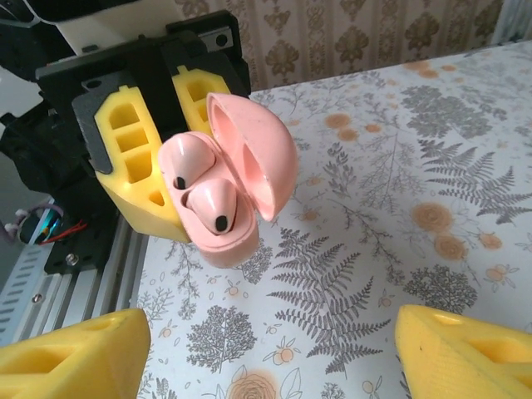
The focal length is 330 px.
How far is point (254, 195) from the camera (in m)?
0.097
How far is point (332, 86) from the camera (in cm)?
57.6
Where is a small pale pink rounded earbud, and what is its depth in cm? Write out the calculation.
Pixel: (211, 199)
Edges: (198, 184), (233, 220)
Apparent size = sqrt((233 - 198)^2 + (220 - 184)^2) = 50 px
True size: about 1.4 cm
Distance from the camera = focal length * true size / apparent size = 330 * 1.4 / 50 = 9.2 cm
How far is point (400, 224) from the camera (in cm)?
34.7
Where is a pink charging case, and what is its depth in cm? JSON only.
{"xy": [253, 147], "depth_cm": 8.7}
